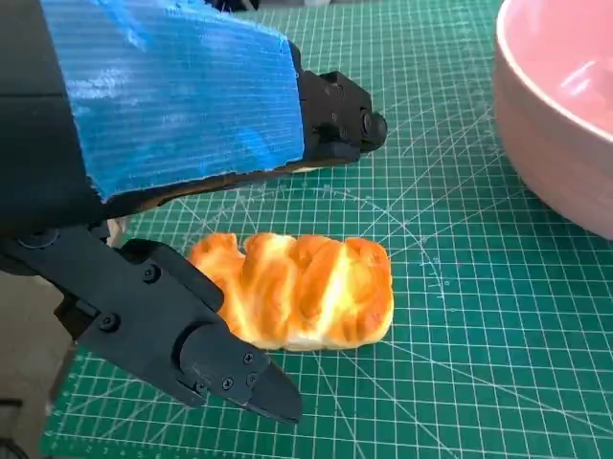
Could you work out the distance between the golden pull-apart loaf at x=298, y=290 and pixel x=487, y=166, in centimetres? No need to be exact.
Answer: 17 centimetres
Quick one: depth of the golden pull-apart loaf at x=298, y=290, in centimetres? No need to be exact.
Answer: 18 centimetres
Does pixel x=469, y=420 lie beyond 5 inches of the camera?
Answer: Yes
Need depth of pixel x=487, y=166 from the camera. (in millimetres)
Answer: 258 millimetres
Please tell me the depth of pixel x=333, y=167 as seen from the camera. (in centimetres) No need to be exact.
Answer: 27 centimetres
